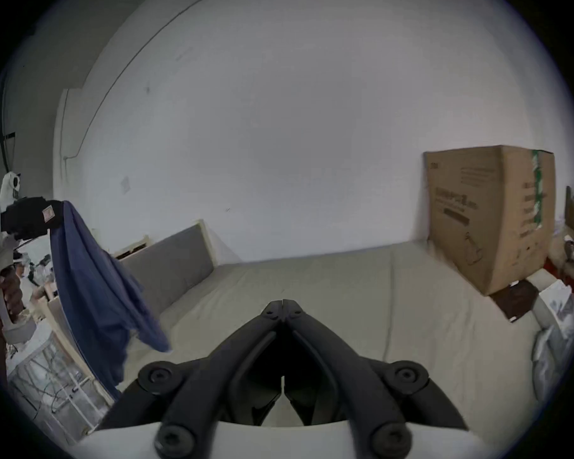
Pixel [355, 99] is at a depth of 769 mm.
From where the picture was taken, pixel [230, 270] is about 1178 mm away.
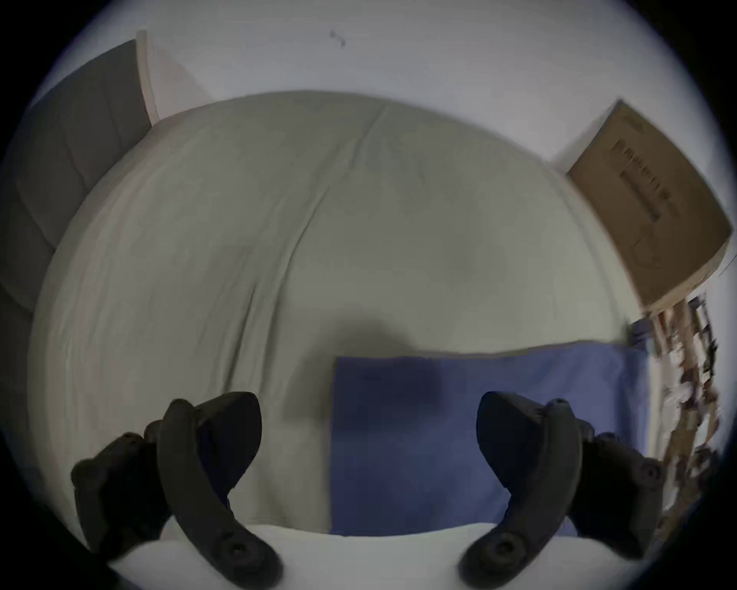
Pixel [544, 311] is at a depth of 159 mm.
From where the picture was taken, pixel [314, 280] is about 137 mm away.
